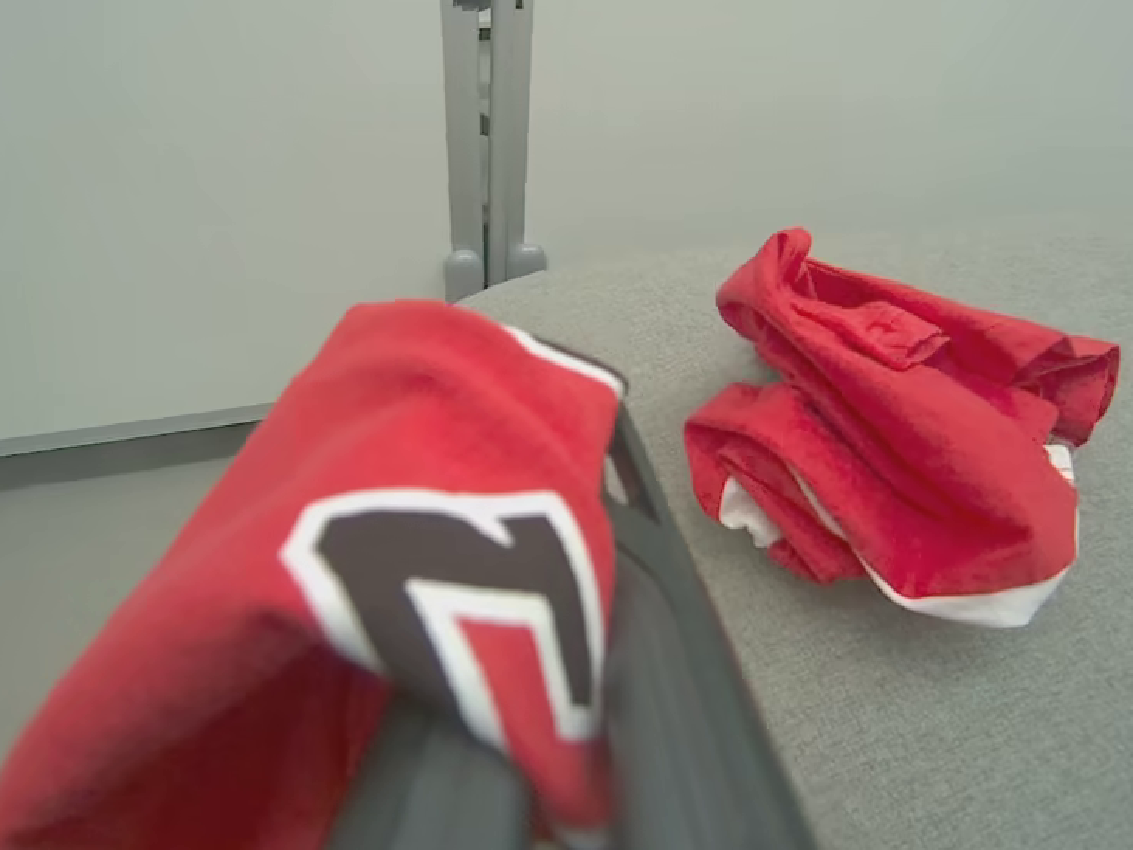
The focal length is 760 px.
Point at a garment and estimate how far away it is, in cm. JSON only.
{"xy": [885, 473], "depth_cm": 25.2}
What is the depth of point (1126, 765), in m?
0.23
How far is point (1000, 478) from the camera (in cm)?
22.9
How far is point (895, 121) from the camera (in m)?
0.84
